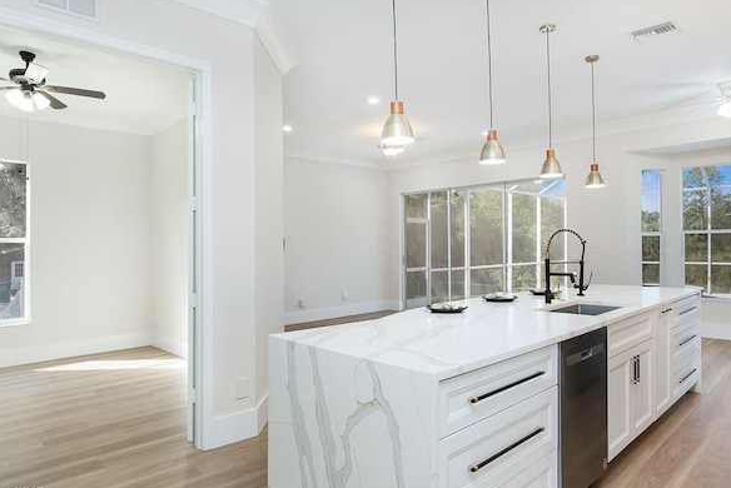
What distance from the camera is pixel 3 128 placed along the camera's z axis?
15.5 feet

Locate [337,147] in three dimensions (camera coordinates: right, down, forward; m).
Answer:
(-0.45, -1.55, 7.06)

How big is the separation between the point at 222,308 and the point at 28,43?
257 cm

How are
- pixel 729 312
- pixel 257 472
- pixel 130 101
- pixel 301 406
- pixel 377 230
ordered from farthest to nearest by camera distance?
1. pixel 377 230
2. pixel 729 312
3. pixel 130 101
4. pixel 257 472
5. pixel 301 406

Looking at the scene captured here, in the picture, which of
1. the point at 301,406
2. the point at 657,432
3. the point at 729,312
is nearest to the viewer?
the point at 301,406

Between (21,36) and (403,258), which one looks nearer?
(21,36)

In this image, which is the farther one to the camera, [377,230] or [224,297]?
[377,230]

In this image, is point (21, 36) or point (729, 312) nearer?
point (21, 36)

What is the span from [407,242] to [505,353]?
6.77 metres

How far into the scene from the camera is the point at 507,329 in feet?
7.02

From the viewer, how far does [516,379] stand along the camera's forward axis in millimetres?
1775

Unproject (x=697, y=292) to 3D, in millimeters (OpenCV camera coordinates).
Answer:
(2891, 419, 3907)

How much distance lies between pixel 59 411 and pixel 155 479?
1617 mm

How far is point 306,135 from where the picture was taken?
636 centimetres

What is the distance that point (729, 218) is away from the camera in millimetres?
5888

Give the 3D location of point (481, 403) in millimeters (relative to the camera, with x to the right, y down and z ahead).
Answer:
(416, 574, 1605)

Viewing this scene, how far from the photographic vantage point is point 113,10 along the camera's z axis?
245 centimetres

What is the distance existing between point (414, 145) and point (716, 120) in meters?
3.83

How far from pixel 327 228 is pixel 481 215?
2.64 m

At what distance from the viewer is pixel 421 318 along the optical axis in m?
2.45

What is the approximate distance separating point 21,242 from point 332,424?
494cm

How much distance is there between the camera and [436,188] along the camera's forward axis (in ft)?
25.9

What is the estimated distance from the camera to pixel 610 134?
5955 mm
